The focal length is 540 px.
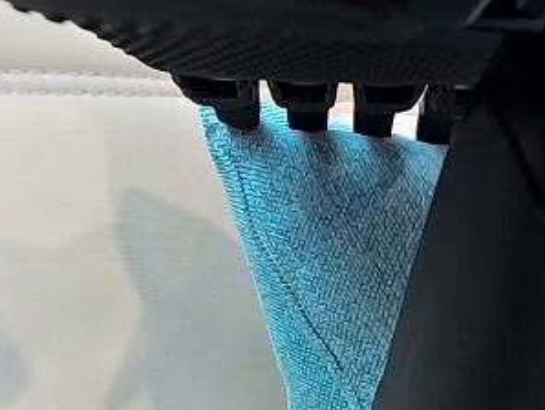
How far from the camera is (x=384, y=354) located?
0.12 m

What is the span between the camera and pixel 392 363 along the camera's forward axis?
7.1 centimetres

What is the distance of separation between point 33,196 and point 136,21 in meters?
0.19

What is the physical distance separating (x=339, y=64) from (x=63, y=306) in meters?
0.20

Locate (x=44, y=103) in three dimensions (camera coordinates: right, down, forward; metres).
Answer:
(-0.092, -0.042, 0.244)

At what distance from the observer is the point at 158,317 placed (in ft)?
0.83

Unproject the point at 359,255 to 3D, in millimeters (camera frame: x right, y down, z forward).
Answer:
(20, 12, 126)

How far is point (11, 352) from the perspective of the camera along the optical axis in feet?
0.74

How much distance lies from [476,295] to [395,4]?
2.9cm

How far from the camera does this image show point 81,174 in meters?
0.25

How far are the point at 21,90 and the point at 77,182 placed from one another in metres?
0.04

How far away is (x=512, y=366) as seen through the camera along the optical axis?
49 millimetres

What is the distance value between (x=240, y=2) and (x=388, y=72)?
2.5 centimetres

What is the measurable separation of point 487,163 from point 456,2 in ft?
0.05

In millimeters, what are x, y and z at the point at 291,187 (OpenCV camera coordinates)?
(5, -4, 138)

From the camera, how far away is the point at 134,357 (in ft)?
0.81

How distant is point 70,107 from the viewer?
0.815ft

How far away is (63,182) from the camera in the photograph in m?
0.24
